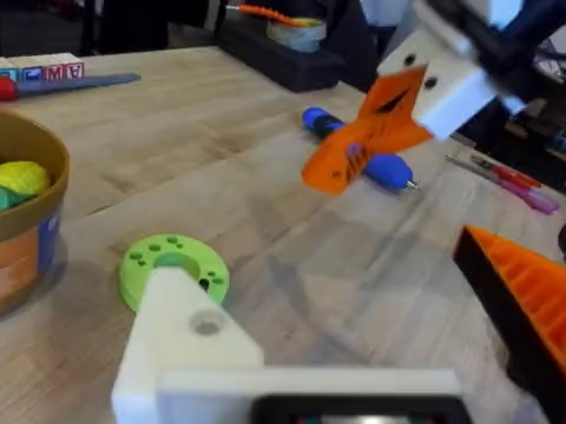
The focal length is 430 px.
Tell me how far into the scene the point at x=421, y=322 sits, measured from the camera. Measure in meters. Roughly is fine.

About 0.43m.

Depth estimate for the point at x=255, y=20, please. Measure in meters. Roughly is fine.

About 0.93m.

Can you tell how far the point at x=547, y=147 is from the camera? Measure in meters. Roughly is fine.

About 1.76m.

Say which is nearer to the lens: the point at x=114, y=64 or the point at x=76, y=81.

The point at x=76, y=81.

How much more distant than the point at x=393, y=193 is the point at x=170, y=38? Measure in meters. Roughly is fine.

About 1.81m.

